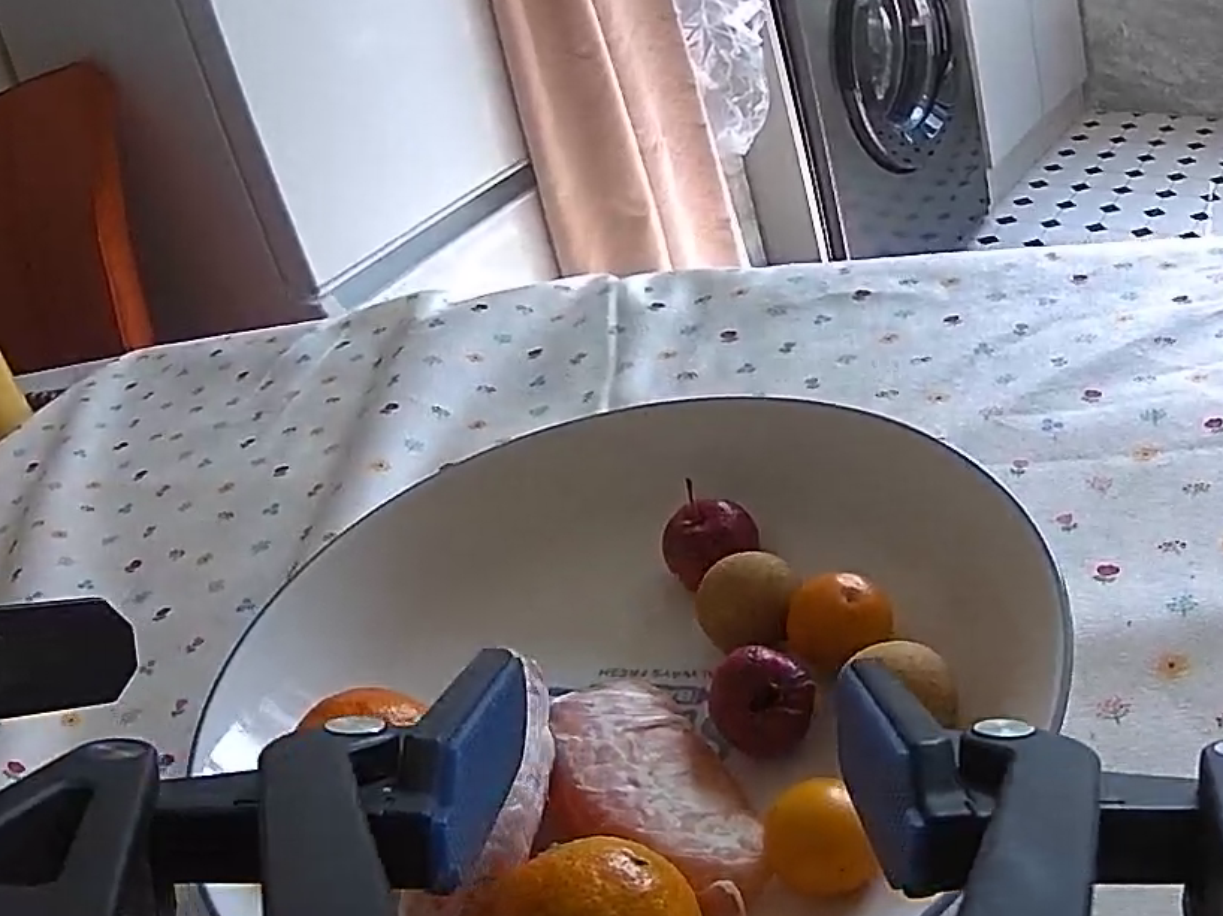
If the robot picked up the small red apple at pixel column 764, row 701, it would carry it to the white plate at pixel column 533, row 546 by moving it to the left in the frame.
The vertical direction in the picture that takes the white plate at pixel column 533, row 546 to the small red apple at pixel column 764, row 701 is down.
